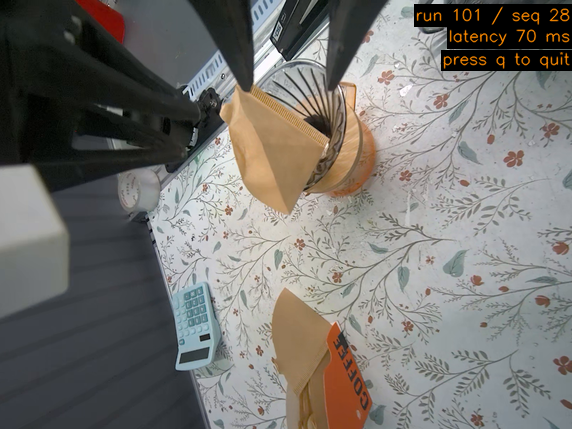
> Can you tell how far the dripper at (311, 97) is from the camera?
231 mm.
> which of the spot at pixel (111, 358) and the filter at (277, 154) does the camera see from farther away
The spot at pixel (111, 358).
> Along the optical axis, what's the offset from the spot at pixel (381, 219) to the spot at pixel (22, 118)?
-213 mm.
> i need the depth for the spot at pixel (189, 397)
595 mm.
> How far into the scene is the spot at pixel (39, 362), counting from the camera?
430 mm.
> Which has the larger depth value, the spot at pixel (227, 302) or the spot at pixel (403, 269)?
The spot at pixel (227, 302).
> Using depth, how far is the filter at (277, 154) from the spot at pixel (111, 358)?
578 mm.
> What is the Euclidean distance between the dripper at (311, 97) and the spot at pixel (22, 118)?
198 mm.
